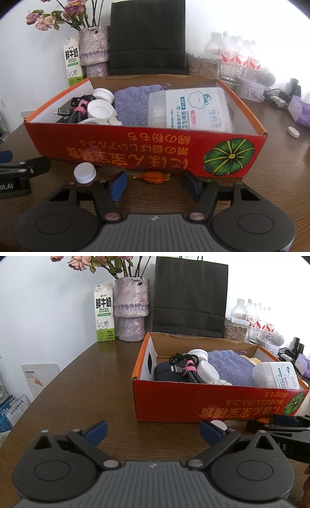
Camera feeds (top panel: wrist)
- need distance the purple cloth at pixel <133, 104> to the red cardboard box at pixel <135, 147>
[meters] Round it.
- 0.10 meters
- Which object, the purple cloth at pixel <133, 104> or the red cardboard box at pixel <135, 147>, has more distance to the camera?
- the purple cloth
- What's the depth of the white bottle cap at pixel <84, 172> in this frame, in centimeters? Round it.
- 16 centimeters
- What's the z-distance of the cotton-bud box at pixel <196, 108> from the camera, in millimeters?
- 137 millimeters
